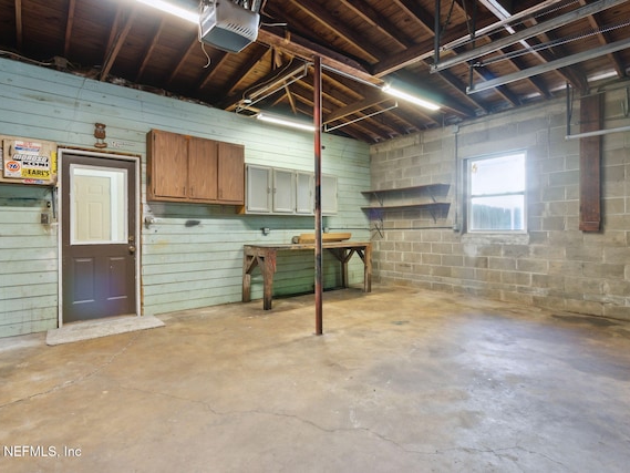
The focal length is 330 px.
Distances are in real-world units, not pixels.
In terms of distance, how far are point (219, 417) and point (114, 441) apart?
1.89ft

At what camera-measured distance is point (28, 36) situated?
3660 millimetres

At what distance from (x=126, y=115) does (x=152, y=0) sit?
6.94 ft

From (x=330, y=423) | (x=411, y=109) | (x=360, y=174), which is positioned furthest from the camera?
(x=360, y=174)

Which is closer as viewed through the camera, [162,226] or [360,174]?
[162,226]

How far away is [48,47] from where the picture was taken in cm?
387

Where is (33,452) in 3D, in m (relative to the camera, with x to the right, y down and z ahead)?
(-1.51, 1.16, 1.78)

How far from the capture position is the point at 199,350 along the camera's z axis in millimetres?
3278

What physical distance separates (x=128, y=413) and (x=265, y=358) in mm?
1186

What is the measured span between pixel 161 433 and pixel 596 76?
6223mm

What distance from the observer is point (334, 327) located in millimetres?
4033

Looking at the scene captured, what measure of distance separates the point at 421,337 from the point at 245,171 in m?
3.51

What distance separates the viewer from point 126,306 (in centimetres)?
448

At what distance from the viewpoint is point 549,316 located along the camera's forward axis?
4.54 m

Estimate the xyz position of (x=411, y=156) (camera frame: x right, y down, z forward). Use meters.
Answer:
(1.93, -1.60, 6.68)

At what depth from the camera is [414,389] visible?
246 centimetres

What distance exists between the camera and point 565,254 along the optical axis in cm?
479

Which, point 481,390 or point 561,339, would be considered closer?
point 481,390

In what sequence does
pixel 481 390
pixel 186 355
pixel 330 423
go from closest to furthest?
pixel 330 423
pixel 481 390
pixel 186 355

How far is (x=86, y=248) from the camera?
4.15m

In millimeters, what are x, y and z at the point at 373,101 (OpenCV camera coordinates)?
(892, -2053, 5067)

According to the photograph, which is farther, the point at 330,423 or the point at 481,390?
the point at 481,390

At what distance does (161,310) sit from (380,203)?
183 inches
